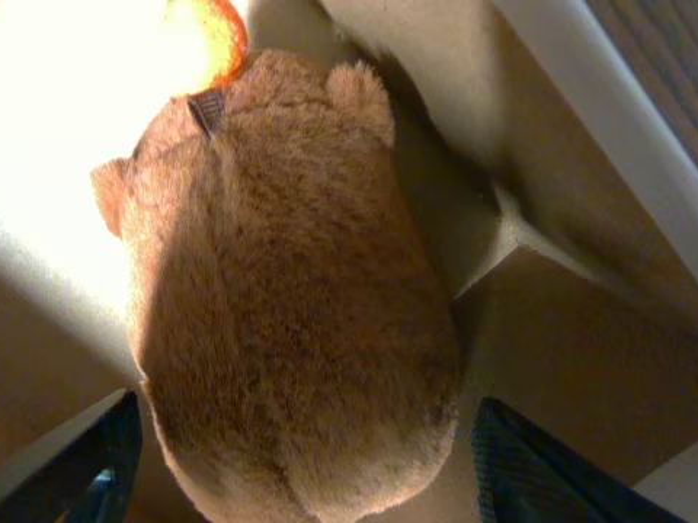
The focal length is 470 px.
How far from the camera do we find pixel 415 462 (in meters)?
0.090

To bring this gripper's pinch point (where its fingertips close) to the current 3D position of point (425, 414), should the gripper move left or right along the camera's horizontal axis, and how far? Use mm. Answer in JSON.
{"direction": "right", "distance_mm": 24}

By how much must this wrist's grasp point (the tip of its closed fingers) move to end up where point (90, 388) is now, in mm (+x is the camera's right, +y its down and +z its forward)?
(-86, 13, 71)

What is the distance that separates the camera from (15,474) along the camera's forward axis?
0.060m

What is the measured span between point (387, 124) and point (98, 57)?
9.3 centimetres

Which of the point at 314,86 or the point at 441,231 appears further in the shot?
the point at 441,231

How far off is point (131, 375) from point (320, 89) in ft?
0.424

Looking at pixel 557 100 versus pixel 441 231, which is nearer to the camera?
pixel 557 100

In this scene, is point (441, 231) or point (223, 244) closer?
point (223, 244)

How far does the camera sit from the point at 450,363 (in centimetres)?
9.4

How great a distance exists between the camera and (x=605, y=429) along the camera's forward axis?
0.096 meters

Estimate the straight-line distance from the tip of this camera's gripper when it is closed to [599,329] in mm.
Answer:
71

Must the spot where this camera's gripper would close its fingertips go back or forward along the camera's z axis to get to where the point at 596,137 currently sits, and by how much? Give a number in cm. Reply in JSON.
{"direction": "back", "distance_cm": 3.1}

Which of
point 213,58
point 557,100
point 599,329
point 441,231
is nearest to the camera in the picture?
point 557,100

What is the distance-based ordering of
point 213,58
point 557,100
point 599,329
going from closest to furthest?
point 557,100
point 213,58
point 599,329

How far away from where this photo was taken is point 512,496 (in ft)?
0.275

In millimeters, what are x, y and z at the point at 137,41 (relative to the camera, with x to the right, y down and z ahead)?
(-62, -64, 131)

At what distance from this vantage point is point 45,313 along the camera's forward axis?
15.3 centimetres

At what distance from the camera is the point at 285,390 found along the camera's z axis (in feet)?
0.263

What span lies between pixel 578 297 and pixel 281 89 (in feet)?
0.290

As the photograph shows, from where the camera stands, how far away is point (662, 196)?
66 mm

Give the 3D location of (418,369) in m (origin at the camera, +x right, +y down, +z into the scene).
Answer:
(0.013, 0.020, 0.089)

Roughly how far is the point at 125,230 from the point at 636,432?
4.00 inches

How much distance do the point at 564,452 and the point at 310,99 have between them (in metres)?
0.074

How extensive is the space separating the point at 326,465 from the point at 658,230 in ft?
0.210

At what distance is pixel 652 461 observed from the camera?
0.282 feet

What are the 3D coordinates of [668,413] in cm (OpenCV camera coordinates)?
(5.6, 2.7, 8.9)
